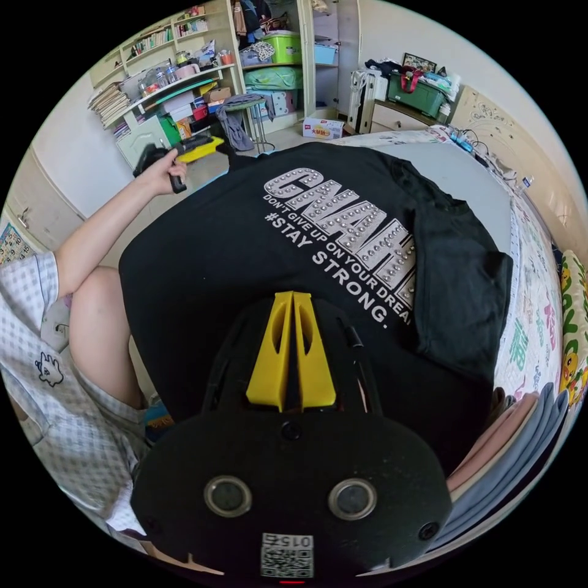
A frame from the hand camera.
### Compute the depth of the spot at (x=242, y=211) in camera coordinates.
0.258 m

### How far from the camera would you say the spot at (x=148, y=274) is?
0.226 m

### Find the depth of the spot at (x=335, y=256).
0.221 m

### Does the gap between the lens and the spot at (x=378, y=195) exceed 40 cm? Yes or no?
no

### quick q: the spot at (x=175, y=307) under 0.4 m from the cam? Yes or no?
yes

